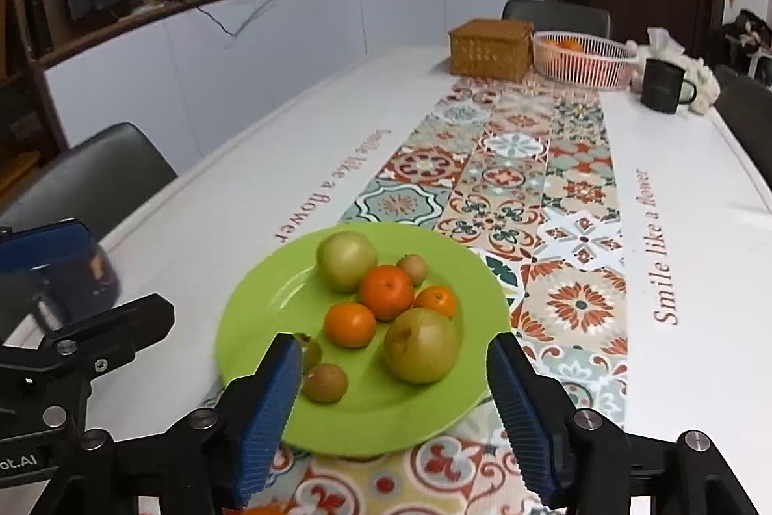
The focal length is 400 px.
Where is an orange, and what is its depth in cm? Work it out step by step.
Position in the image: (350, 326)
Opposite edges: (324, 320), (375, 330)
Span in pixels = sqrt((375 - 324)**2 + (330 - 320)**2) = 52 px
Actual span ~ 3.7 cm
Distance from the camera = focal length * actual span / span in pixels = 400 * 3.7 / 52 = 28.5 cm
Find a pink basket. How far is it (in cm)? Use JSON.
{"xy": [603, 66], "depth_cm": 67.6}
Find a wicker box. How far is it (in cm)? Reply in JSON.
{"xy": [484, 47], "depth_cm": 73.5}
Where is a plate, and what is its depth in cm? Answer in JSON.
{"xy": [383, 415], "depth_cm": 23.1}
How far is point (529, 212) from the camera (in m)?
0.40
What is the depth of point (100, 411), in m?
0.24
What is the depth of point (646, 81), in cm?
63.2
